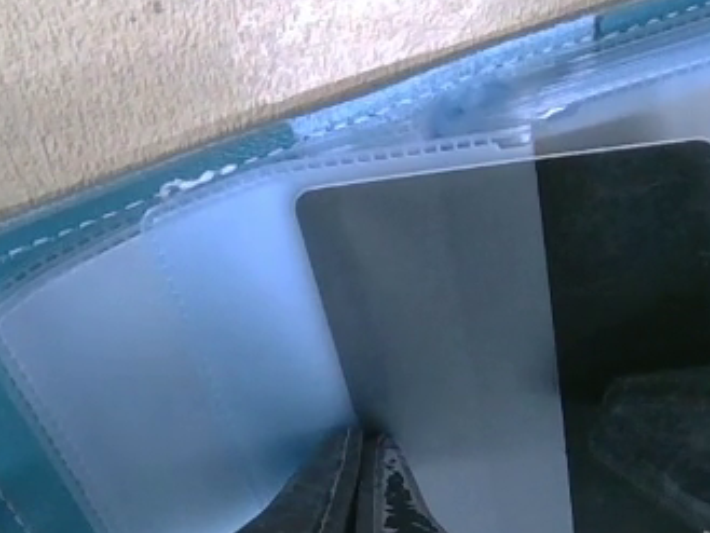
> What's the z-distance of point column 234, row 477 from the camera?
14.4 cm.
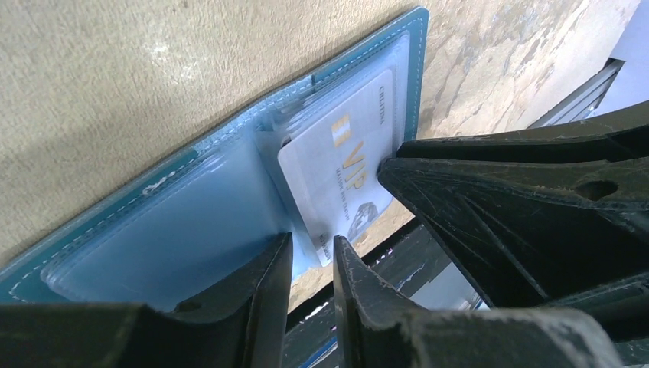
> What's the z-distance of point column 585, row 218 from the camera?
10.2 cm.
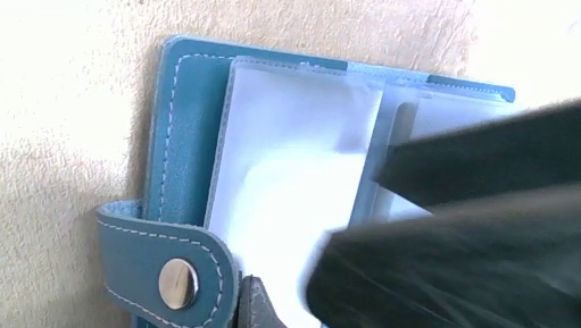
> What's the z-distance of point column 442, row 99 from the camera?
16.5 cm.
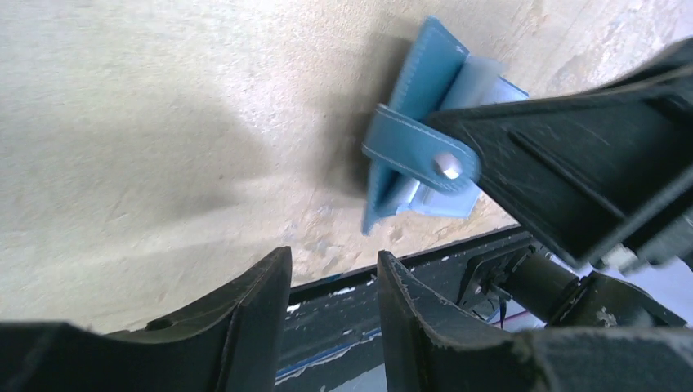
> What's the z-distance of point column 16, row 255 from the camera?
12.3 cm.
